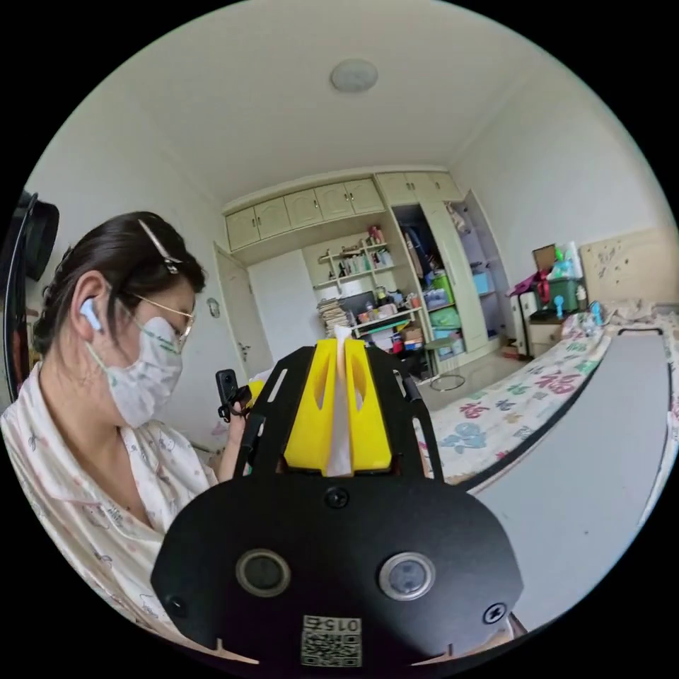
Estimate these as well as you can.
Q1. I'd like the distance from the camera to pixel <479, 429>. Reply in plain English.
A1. From the viewpoint of this photo, pixel <479, 429> is 0.529 m away.

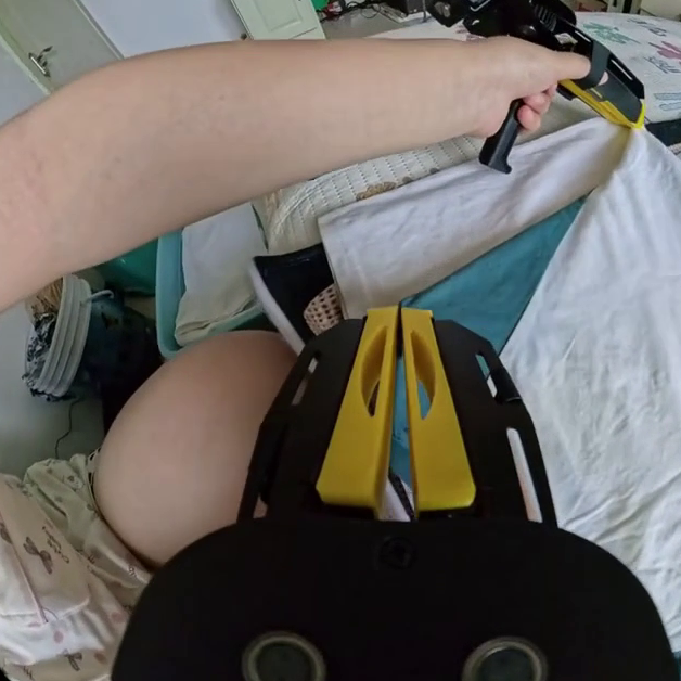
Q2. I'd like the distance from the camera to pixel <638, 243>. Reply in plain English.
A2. From the viewpoint of this photo, pixel <638, 243> is 0.143 m away.

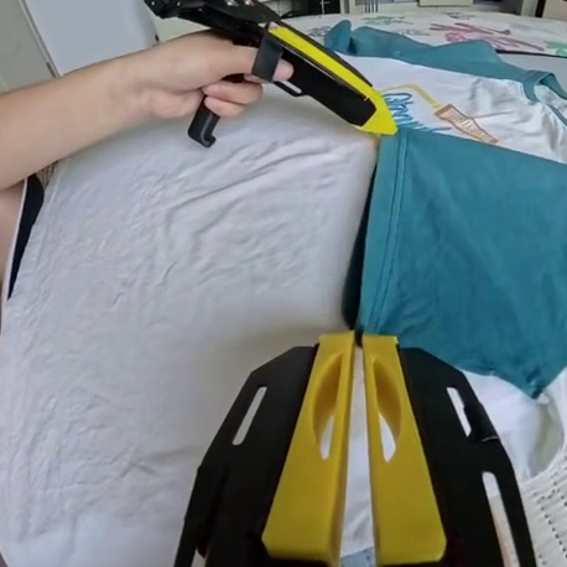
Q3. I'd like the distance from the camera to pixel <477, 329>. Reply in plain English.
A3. From the viewpoint of this photo, pixel <477, 329> is 0.169 m away.

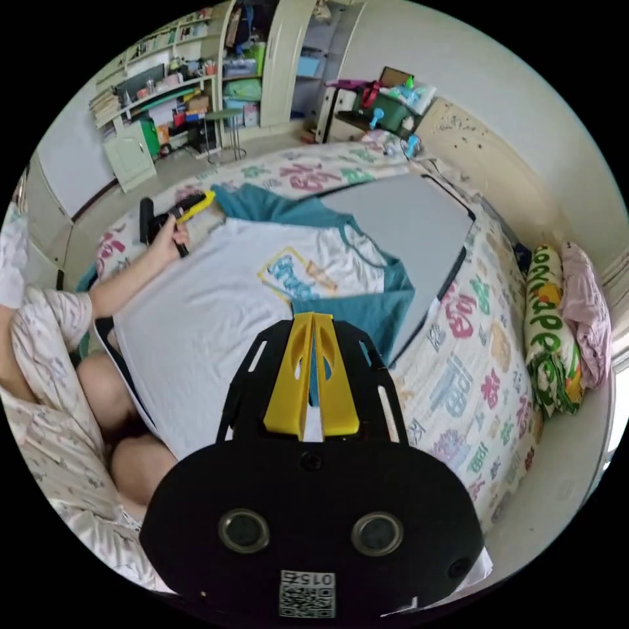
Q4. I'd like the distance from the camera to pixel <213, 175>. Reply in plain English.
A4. From the viewpoint of this photo, pixel <213, 175> is 0.502 m away.

